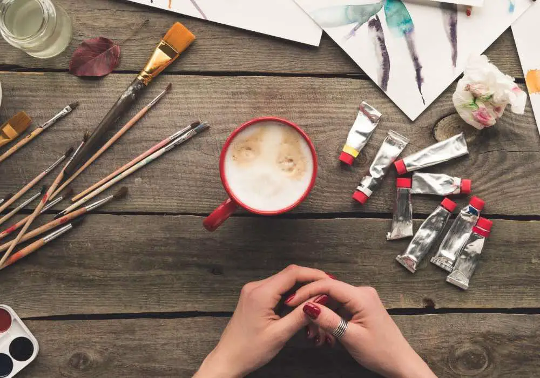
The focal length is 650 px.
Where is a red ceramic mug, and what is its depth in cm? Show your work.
Position in the image: (287, 160)
Edge pixels: (202, 223), (306, 135)
Size in the image = sqrt((306 - 202)^2 + (223 - 135)^2) = 136 px
Physical size: about 11.9 cm
Depth = focal length * physical size / size in the image = 650 * 11.9 / 136 = 56.9 cm
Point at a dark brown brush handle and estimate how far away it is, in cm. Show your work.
Position in the image: (106, 125)
Edge pixels: (65, 176), (141, 81)
Size in the image = sqrt((141 - 65)^2 + (176 - 81)^2) = 122 px
Physical size: about 11.5 cm
Depth = focal length * physical size / size in the image = 650 * 11.5 / 122 = 61.3 cm
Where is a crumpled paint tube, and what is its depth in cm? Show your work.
Position in the image: (458, 235)
Edge pixels: (439, 267), (479, 198)
Size in the image = sqrt((479 - 439)^2 + (267 - 198)^2) = 80 px
Physical size: about 7.6 cm
Depth = focal length * physical size / size in the image = 650 * 7.6 / 80 = 61.8 cm
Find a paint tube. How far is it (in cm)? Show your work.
Position in the image: (426, 236)
Edge pixels: (405, 267), (451, 200)
Size in the image = sqrt((451 - 405)^2 + (267 - 200)^2) = 81 px
Physical size: about 7.8 cm
Depth = focal length * physical size / size in the image = 650 * 7.8 / 81 = 62.6 cm
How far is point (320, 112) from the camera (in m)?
0.63
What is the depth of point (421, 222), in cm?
62.9
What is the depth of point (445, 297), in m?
0.63
